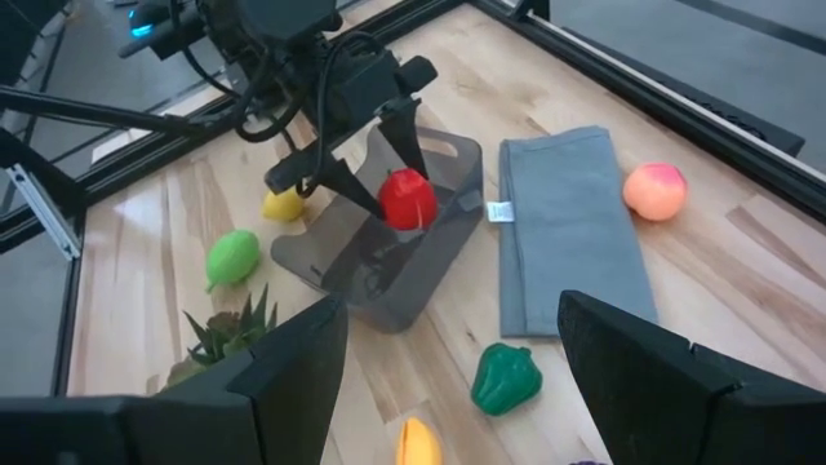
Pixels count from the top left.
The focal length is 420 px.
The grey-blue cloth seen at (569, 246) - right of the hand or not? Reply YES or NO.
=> YES
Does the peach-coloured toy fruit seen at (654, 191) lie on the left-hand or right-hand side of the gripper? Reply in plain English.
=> For alignment with the peach-coloured toy fruit seen at (654, 191), the direction of travel is right.
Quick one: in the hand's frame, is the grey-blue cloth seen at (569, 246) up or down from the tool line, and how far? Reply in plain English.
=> The up/down offset of the grey-blue cloth seen at (569, 246) from the tool axis, in the gripper's own frame, is 9.1 centimetres down.
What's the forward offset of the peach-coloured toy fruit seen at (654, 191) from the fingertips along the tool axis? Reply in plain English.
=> In the pointing direction, the distance still to close between the jaws and the peach-coloured toy fruit seen at (654, 191) is 26.0 centimetres.
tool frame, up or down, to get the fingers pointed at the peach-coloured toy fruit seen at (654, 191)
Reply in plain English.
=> In the end effector's frame, pointing straight at the peach-coloured toy fruit seen at (654, 191) requires the gripper to move down.
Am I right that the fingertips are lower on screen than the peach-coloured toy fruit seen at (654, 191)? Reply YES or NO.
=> YES.
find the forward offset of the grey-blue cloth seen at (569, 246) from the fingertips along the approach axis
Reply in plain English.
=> Projected onto the approach axis, the distance from the fingertips to the grey-blue cloth seen at (569, 246) comes to 26.3 centimetres.
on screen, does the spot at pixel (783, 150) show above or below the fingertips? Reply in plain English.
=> In the image, the spot at pixel (783, 150) is above the fingertips.
